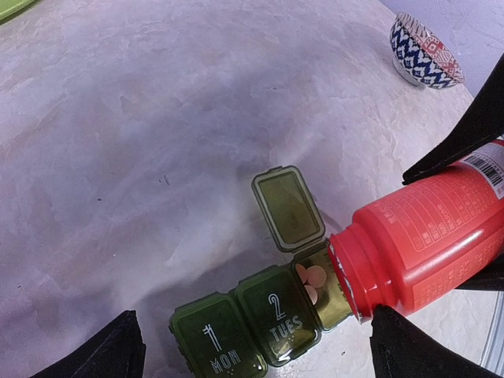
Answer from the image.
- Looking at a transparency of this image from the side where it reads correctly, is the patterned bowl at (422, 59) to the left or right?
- Right.
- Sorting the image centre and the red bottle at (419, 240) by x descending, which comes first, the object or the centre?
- The object.
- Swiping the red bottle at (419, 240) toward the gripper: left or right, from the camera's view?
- Left.
